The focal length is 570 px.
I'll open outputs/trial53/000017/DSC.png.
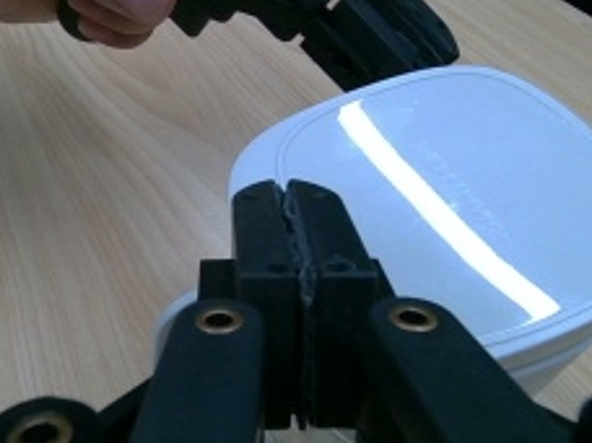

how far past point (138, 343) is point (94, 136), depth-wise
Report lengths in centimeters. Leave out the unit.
7.0
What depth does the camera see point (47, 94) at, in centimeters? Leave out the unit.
30.5
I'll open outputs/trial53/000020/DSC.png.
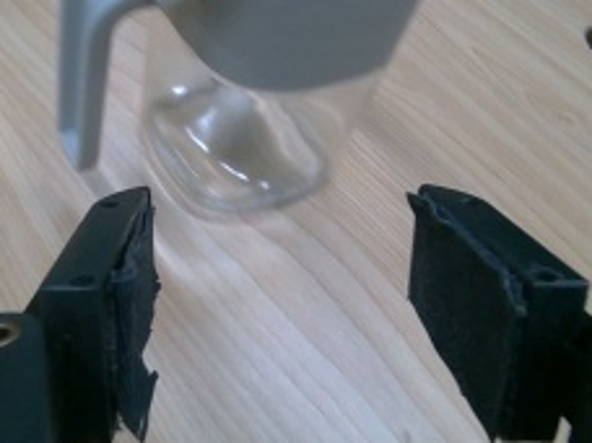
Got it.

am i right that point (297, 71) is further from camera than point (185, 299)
no
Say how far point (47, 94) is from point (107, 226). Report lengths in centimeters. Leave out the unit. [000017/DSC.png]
10.7
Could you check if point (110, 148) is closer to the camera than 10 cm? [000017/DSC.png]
no
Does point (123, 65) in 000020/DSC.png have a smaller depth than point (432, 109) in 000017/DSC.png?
no
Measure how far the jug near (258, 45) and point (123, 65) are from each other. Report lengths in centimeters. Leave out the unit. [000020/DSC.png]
11.8
